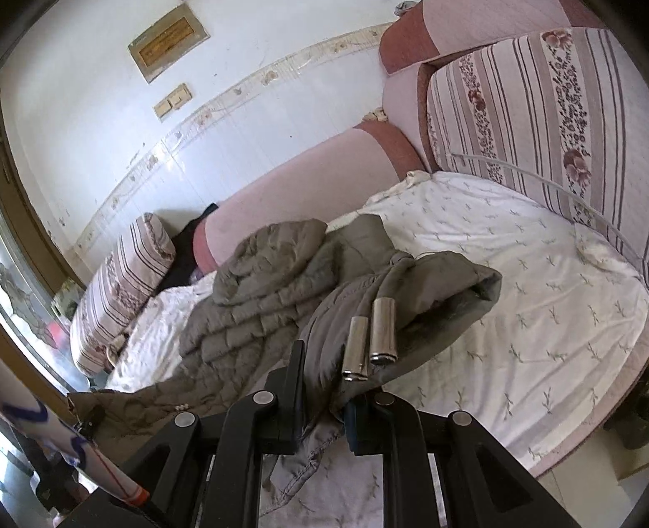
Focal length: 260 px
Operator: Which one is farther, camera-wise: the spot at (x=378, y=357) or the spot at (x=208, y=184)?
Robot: the spot at (x=208, y=184)
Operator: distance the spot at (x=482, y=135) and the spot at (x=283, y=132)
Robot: approx. 0.724 m
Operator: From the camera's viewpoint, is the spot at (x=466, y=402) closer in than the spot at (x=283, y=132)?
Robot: yep
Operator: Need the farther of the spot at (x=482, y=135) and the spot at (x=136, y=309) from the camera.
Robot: the spot at (x=136, y=309)
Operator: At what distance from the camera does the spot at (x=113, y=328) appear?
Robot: approx. 0.741 m
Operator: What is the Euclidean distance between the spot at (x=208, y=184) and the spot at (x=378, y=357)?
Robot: approx. 1.078 m
